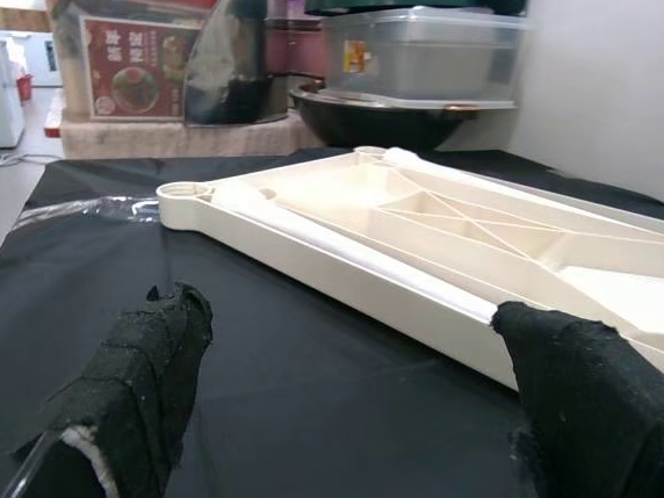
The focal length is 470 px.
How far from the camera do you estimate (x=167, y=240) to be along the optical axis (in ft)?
1.401

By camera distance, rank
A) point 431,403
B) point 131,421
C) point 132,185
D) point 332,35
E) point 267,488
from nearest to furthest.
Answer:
point 131,421, point 267,488, point 431,403, point 132,185, point 332,35

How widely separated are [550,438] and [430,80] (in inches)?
30.15

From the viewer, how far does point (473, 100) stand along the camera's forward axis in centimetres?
81.6

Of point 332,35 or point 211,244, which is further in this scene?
point 332,35

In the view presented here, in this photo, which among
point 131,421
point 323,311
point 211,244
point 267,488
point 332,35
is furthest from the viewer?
point 332,35

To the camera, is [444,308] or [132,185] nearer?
[444,308]

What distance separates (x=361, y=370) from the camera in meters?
0.284

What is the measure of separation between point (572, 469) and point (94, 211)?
49.9 centimetres

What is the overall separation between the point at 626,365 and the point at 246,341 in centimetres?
25.8

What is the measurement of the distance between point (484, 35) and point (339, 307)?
0.627 m

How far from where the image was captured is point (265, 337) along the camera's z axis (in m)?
0.308

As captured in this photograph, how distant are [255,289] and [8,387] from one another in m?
0.166

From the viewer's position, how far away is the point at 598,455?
6.9 centimetres

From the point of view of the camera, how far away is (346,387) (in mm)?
271

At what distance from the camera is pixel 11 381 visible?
257 millimetres

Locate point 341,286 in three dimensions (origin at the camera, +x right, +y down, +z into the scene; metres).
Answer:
(0.007, 0.027, 0.337)

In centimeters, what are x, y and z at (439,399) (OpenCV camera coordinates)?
(6.1, 8.6, 26.5)

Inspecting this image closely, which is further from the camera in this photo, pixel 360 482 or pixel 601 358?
pixel 360 482

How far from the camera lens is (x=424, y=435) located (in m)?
0.241

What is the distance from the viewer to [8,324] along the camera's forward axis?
30.3cm

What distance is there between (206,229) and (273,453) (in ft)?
0.826

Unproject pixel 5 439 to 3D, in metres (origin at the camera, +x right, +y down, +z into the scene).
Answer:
(-0.157, 0.092, 0.222)
